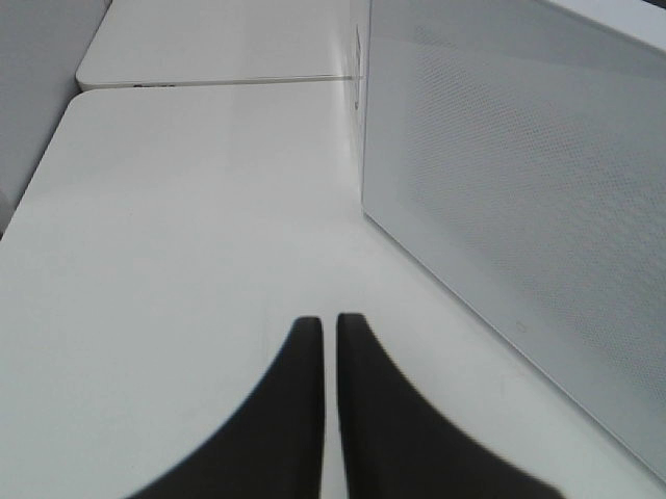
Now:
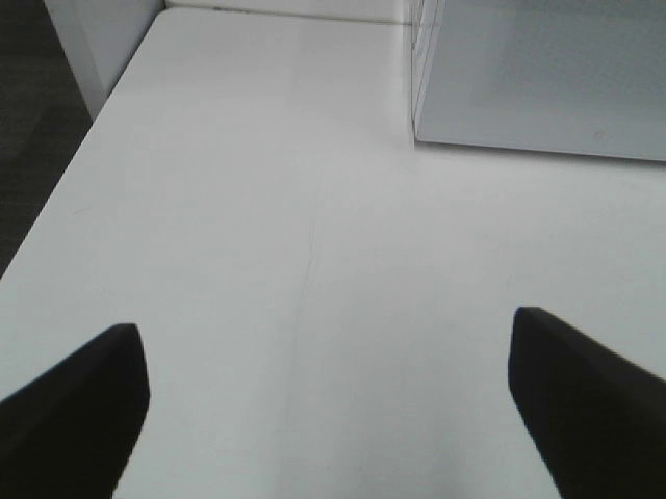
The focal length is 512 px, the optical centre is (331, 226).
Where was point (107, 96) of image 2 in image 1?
[14, 208]
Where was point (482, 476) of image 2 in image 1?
out of view
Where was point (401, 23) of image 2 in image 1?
[341, 78]
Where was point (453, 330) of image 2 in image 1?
hidden
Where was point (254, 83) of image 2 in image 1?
[185, 169]
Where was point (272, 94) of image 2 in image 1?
[206, 179]
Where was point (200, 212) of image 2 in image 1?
[129, 347]
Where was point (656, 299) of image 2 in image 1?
out of view
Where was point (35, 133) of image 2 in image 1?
out of view
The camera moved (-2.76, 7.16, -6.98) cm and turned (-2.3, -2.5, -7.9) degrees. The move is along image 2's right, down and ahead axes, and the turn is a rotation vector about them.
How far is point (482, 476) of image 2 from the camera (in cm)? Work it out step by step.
In image 1: out of view, so can't triangulate
Depth ≈ 34.4 cm
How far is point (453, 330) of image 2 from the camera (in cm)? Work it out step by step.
In image 1: hidden, so can't triangulate
Depth ≈ 41.4 cm
